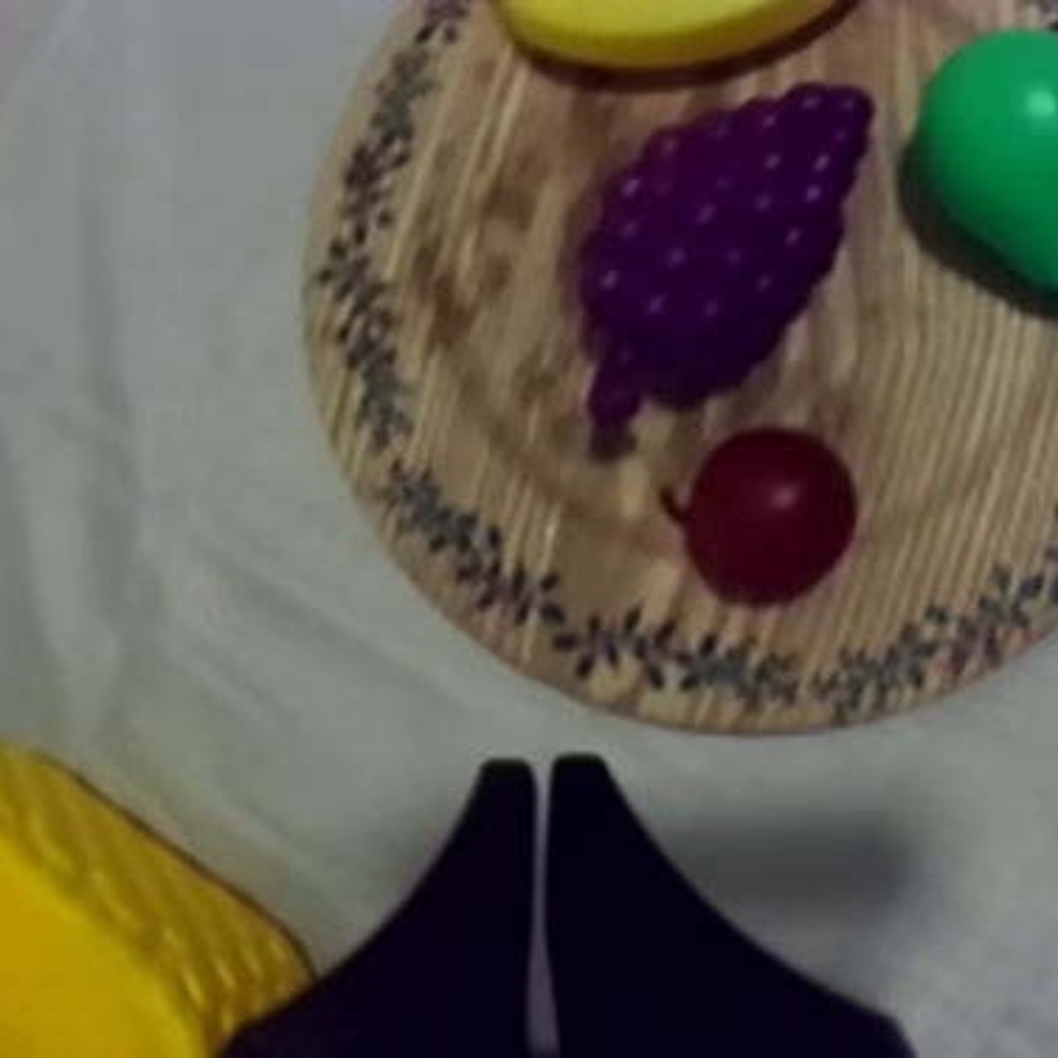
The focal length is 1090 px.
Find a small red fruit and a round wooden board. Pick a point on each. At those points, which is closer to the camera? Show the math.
Small red fruit: pixel (772, 513), depth ≈ 31.4 cm
Round wooden board: pixel (468, 308), depth ≈ 39.3 cm
Compare the depths: 31.4 < 39.3
Closer: small red fruit
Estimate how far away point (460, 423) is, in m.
0.388
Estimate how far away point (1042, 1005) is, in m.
0.314
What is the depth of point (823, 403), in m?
0.353
